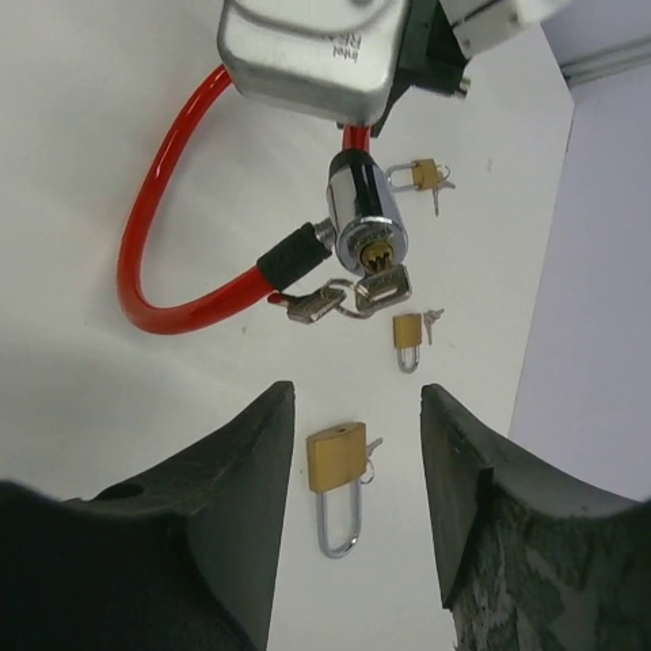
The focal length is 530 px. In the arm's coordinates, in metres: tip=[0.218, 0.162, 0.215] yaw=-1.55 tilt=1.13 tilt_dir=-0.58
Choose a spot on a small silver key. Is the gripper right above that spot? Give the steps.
Small silver key: at (430, 315)
Where the gripper would land: (62, 360)
Offset right in the image: about 0.361 m
Offset up in the image: about 0.026 m
Image right, in the arm's axes = (cos(yaw), sin(yaw)) = (cos(-1.55), sin(-1.55)) = (0.021, -1.000)
Image up, in the arm's axes = (-sin(yaw), cos(yaw)) = (1.000, 0.021)
Move = offset right * image right + offset up * image up = 0.361 * (0.021, -1.000) + 0.026 * (1.000, 0.021) = (0.034, -0.360) m
New position = tip + move = (0.218, 0.162) + (0.034, -0.360) = (0.252, -0.198) m
Distance to move = sqrt(0.034^2 + (-0.360)^2) = 0.362 m
Lined up (within 0.02 m)? 0.362 >= 0.02, so no
